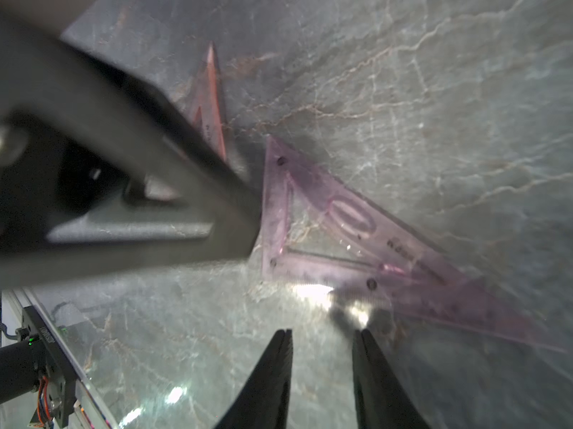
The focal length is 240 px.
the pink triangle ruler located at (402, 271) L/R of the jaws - Right.
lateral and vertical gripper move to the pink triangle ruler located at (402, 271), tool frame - Right 3.2 cm, then up 2.6 cm.
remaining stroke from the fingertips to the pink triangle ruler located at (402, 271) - 1.2 cm.
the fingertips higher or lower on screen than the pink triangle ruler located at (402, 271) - Lower.
